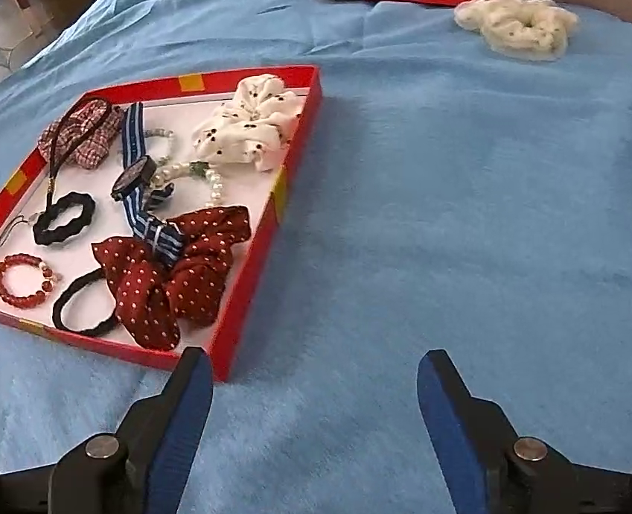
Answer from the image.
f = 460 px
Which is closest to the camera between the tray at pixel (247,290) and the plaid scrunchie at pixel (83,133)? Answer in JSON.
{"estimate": "tray"}
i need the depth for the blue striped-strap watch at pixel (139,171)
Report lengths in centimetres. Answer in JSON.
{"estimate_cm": 31.0}
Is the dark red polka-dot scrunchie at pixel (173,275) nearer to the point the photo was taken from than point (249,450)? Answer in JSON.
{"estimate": false}
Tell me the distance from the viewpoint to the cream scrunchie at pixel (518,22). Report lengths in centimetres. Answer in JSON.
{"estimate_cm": 36.8}
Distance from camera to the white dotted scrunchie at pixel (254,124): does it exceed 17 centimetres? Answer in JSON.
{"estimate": true}
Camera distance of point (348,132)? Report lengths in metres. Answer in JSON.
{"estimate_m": 0.339}
